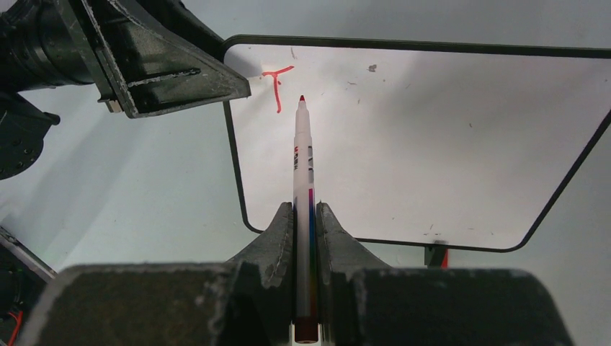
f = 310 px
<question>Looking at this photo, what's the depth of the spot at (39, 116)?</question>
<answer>24.5 cm, roughly.</answer>
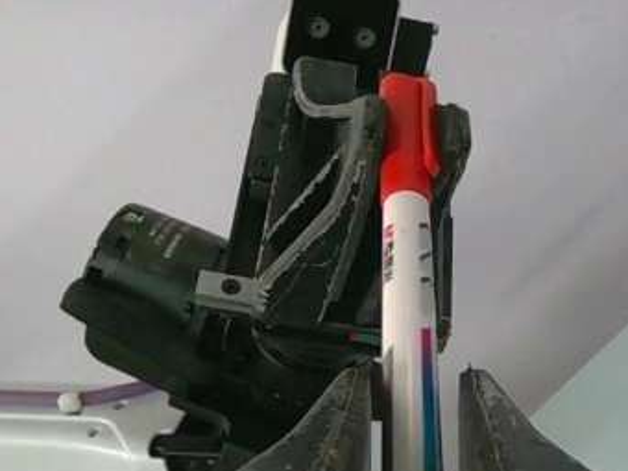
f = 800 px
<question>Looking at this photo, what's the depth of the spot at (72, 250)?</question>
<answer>73.4 cm, roughly.</answer>
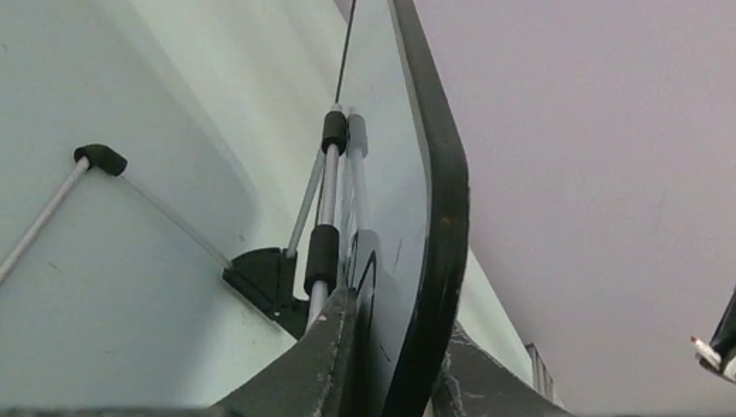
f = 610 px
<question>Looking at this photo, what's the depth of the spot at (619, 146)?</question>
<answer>91.6 cm, roughly.</answer>
